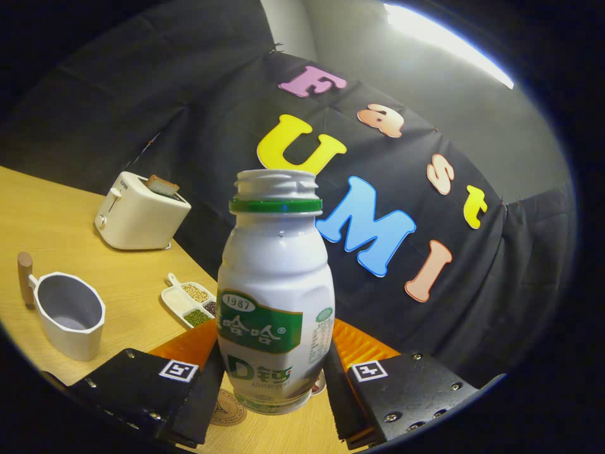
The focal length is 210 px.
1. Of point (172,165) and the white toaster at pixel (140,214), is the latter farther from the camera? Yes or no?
no
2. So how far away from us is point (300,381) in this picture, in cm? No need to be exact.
8
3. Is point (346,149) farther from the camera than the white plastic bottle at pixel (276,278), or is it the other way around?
point (346,149)
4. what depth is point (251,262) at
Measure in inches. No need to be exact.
3
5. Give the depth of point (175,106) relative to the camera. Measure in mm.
851
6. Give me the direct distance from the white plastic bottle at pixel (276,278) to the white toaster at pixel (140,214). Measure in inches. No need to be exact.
18
